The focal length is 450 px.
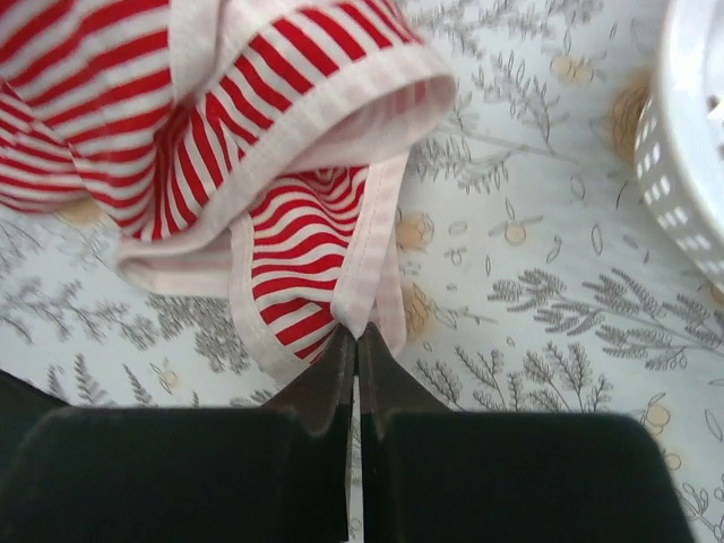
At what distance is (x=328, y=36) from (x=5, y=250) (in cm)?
23.6

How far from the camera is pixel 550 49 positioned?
197 mm

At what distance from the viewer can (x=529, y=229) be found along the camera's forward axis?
7.85 inches

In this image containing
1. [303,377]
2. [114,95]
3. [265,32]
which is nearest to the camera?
[303,377]

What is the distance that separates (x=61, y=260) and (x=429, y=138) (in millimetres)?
209

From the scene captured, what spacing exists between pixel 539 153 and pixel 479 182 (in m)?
0.03

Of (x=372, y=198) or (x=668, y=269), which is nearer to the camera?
(x=372, y=198)

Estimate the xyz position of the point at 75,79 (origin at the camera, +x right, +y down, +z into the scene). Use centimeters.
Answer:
(-10.0, -6.9, 15.3)

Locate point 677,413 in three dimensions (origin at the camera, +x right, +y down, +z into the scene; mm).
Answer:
(135, 59, 189)

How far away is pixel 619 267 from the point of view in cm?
19.3

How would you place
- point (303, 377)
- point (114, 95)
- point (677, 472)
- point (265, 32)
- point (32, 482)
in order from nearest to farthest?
point (32, 482) < point (303, 377) < point (265, 32) < point (114, 95) < point (677, 472)

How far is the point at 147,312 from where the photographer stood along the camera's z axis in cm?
23.5

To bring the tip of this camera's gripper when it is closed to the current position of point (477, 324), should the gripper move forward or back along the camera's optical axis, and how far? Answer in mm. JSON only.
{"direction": "forward", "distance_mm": 55}

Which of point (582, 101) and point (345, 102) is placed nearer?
point (345, 102)

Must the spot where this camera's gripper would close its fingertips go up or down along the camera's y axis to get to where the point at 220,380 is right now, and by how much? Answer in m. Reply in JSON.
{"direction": "down", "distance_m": 0.034}

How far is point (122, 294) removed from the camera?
0.779 ft

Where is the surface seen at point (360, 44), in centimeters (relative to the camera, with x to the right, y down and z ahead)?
(-0.1, -6.9, 13.2)

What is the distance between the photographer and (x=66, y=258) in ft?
0.80

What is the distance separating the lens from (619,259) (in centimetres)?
19.3

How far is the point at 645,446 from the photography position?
3.2cm

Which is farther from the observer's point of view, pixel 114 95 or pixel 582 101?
pixel 582 101

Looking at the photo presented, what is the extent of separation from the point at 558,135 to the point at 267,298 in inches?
5.77

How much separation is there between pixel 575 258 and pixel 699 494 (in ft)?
0.37

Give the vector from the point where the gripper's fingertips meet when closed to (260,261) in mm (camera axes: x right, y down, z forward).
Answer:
(-34, -24, 5)

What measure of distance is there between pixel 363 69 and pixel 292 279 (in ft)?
0.23

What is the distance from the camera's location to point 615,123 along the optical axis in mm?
192

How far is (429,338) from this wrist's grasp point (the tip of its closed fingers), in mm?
68
